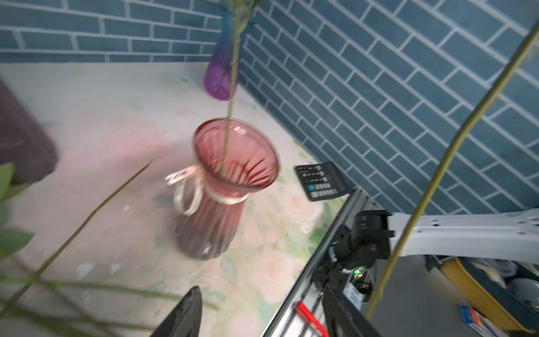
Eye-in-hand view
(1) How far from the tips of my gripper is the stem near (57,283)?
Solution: The fingertips are 322 mm from the stem near (57,283).
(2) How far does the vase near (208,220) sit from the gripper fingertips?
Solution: Distance is 181 mm.
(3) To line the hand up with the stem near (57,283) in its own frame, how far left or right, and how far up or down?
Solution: The in-plane displacement from the gripper axis to the stem near (57,283) amounts to 271 mm left and 134 mm down.
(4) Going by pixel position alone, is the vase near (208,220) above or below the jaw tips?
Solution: In the image, the vase near (208,220) is above the jaw tips.
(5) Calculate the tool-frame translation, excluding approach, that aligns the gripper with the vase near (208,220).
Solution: Aligning the claw with the vase near (208,220) in the tool frame takes 71 mm left and 71 mm down.
